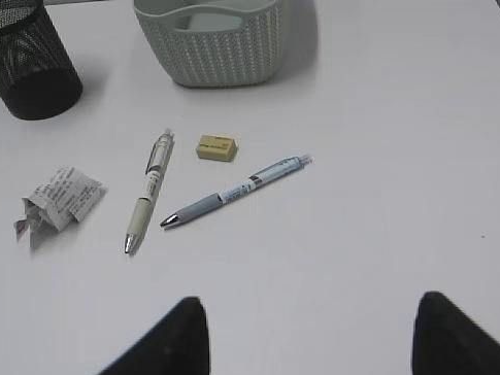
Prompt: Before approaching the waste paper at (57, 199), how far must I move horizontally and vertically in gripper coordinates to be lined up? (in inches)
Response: Left 7.8in, down 2.9in

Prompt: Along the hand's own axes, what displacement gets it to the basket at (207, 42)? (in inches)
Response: Left 3.6in, up 1.3in, forward 16.3in

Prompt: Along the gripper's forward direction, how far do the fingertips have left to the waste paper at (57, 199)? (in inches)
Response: About 11.3in

